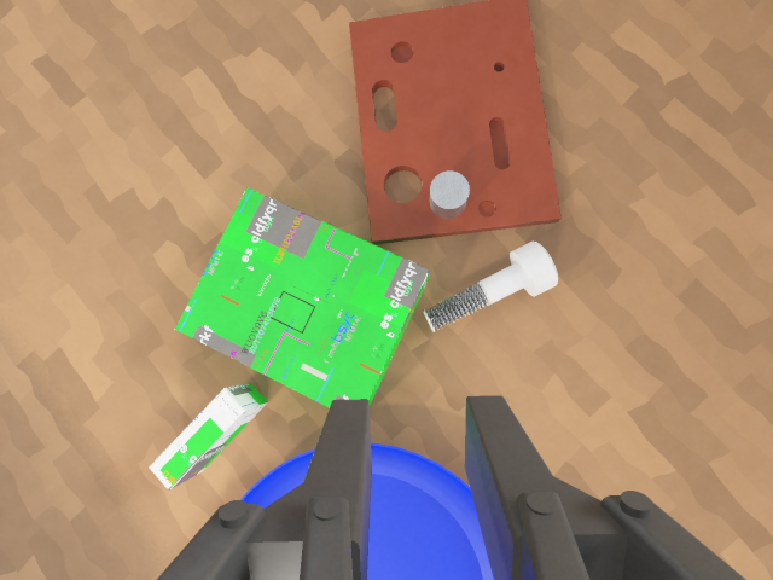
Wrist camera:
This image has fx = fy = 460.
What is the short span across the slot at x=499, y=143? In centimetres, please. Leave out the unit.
1.2
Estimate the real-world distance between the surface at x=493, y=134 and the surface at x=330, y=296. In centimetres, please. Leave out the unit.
18.9
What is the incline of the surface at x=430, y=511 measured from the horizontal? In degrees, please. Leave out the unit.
0
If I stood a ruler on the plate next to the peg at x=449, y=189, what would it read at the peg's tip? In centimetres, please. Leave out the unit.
2.6
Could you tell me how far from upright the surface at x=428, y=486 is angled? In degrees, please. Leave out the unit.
60
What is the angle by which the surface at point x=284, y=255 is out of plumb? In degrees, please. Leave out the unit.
90
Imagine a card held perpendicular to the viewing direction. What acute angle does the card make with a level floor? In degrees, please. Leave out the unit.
8
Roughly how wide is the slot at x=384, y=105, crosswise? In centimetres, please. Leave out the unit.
1.8
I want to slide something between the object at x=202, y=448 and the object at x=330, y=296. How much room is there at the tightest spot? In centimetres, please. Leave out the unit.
1.9
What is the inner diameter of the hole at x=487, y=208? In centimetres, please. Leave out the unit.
1.4
